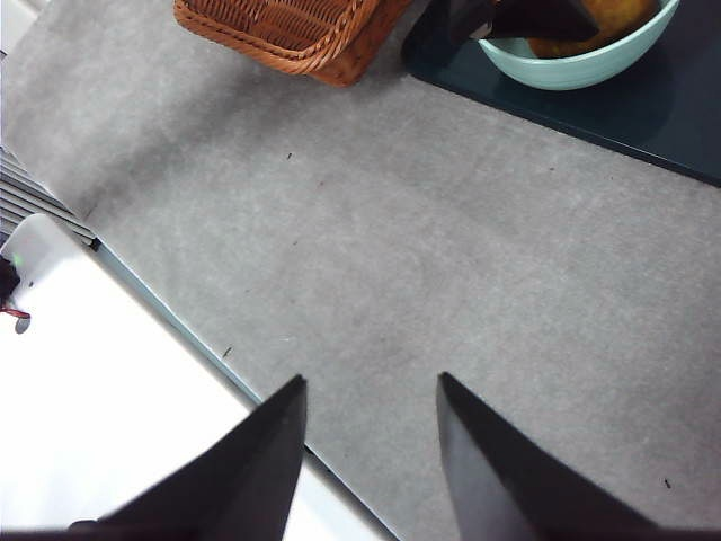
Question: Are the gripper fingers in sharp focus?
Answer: No, they're blurry

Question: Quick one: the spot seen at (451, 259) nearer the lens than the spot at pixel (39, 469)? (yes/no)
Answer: yes

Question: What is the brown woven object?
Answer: A wicker basket

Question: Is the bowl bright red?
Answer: No, it's pale blue-green

